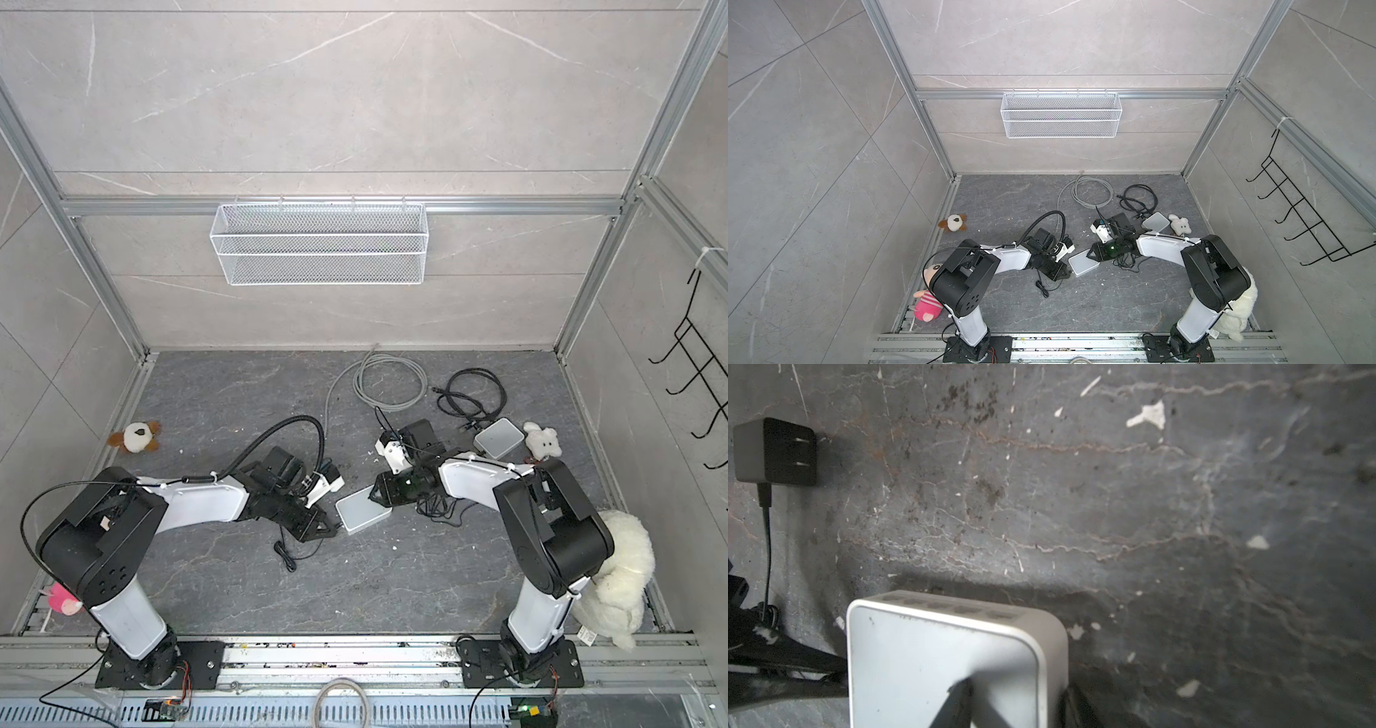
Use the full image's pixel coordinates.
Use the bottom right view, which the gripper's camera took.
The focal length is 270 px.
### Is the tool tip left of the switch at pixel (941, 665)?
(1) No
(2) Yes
1

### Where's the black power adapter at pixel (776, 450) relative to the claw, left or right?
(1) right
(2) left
2

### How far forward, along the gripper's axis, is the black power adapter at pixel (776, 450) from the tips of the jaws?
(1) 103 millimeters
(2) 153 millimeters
1

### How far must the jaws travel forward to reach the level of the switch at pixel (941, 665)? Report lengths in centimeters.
0.8 centimeters

